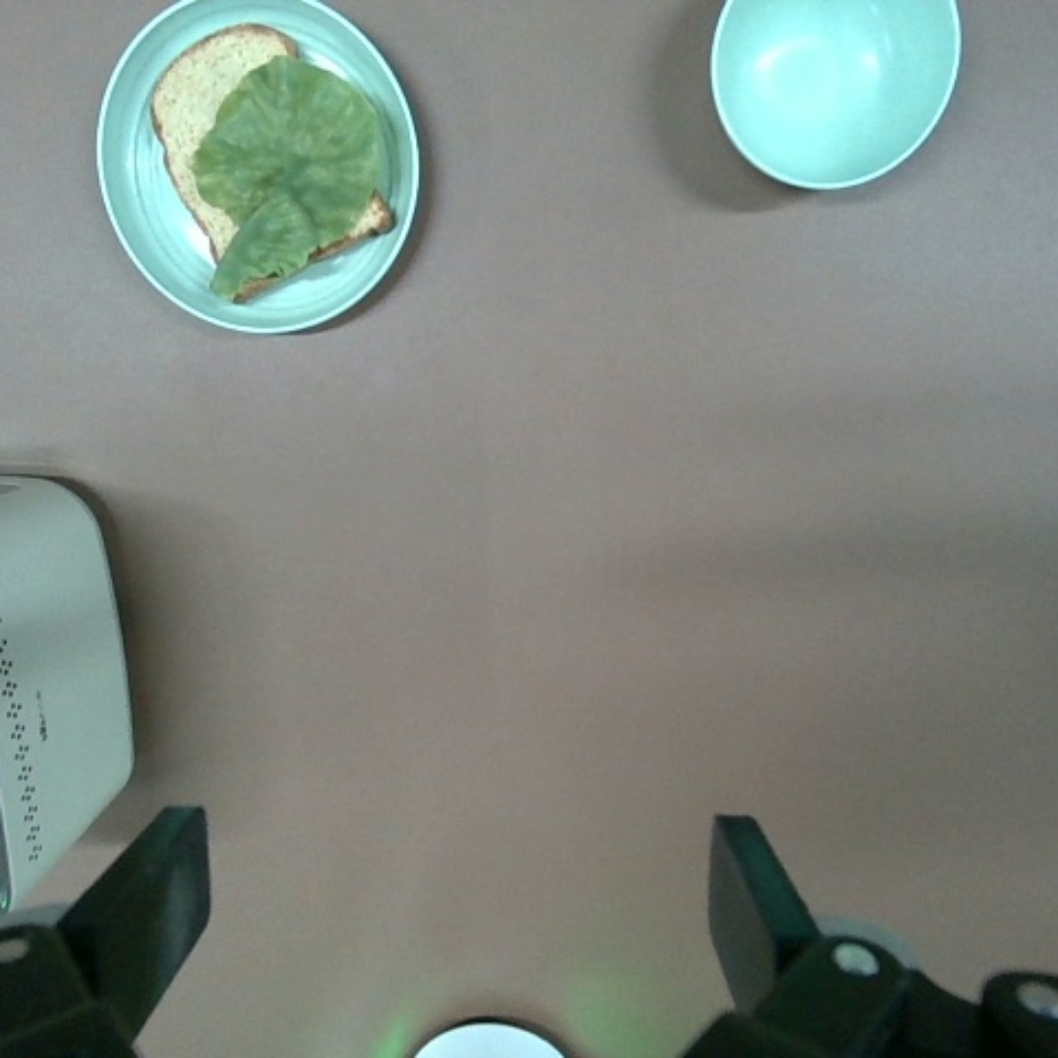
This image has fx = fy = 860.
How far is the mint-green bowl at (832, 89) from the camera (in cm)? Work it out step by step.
True size ≈ 13.1 cm
Opposite edges: (713, 94), (951, 94)
Apparent size = 951 - 713 = 238 px
Distance = focal length * true size / apparent size = 860 * 13.1 / 238 = 47.3 cm
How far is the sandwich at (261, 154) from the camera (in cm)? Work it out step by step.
True size ≈ 13.3 cm
Opposite edges: (176, 186), (376, 112)
Apparent size = sqrt((376 - 176)^2 + (186 - 112)^2) = 213 px
Distance = focal length * true size / apparent size = 860 * 13.3 / 213 = 53.7 cm
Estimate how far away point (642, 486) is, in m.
0.584
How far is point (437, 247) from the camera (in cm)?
55.2
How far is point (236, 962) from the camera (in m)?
0.692
